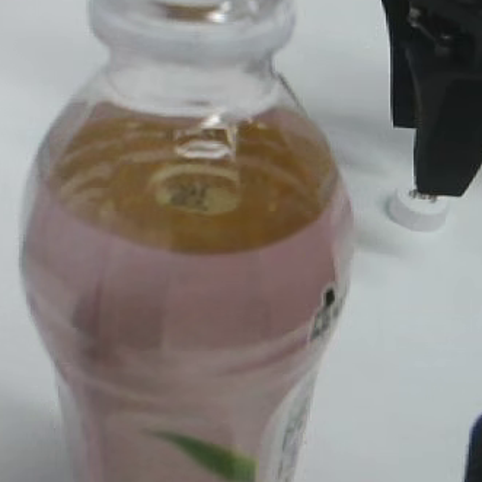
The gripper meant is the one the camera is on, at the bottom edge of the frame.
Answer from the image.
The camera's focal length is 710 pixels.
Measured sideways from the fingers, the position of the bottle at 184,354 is 0.7 cm to the left.
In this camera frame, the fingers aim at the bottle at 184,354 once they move up.
